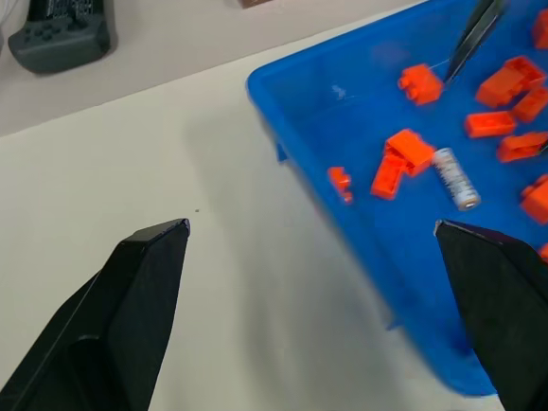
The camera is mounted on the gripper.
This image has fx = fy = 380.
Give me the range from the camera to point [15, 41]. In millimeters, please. 361 mm
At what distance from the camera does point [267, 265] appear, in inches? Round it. 10 in
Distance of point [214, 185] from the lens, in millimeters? 285 mm
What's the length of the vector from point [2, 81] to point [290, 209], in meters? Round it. 0.34 m
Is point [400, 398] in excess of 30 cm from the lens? no
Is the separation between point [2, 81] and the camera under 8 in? no
